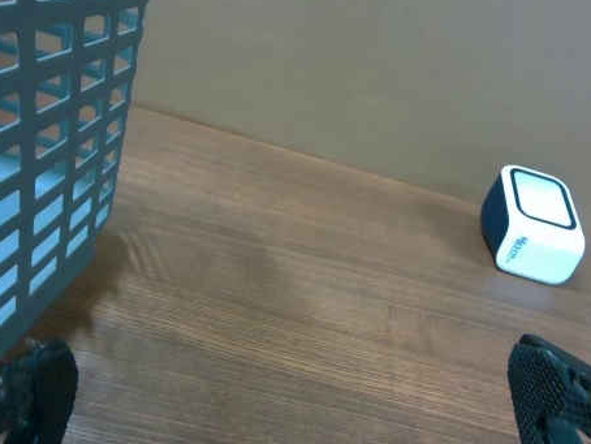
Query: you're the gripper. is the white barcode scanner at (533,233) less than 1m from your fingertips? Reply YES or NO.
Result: YES
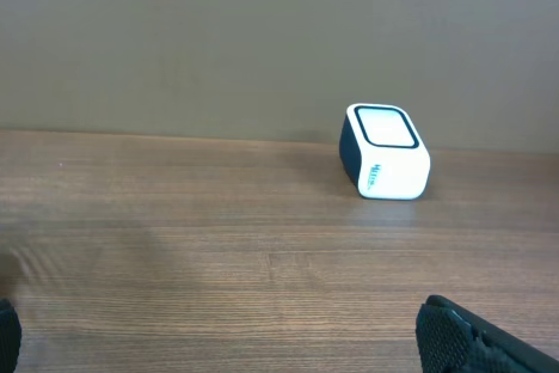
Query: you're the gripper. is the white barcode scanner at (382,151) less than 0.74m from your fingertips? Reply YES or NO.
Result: YES
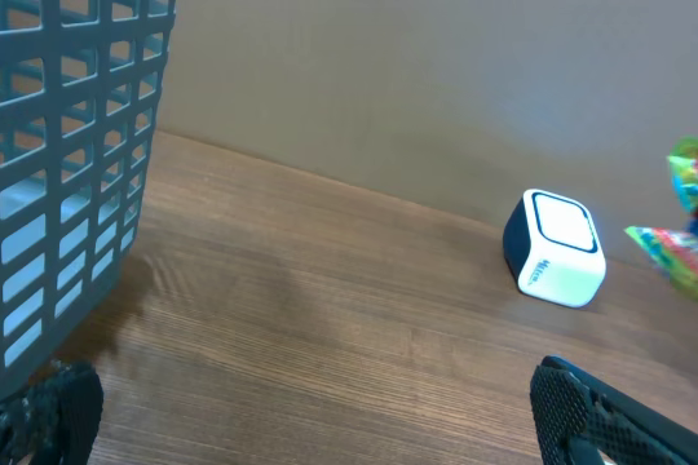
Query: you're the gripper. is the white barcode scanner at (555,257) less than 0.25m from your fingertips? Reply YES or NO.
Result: NO
